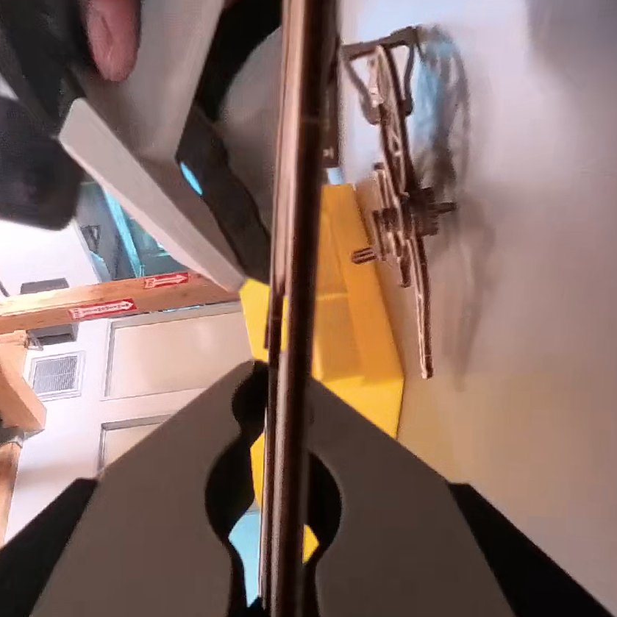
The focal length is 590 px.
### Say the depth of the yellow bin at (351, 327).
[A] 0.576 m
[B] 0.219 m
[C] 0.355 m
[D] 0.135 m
C

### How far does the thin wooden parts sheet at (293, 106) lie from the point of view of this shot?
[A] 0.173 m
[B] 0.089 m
B

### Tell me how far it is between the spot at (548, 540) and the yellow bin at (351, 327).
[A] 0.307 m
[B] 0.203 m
B

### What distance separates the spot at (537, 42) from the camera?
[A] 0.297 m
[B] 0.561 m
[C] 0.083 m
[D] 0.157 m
D

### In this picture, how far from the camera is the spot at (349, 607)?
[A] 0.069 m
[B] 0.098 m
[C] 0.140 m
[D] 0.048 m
A

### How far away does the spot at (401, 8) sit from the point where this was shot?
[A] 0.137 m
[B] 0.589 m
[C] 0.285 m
C

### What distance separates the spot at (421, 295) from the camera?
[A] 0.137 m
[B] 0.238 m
B

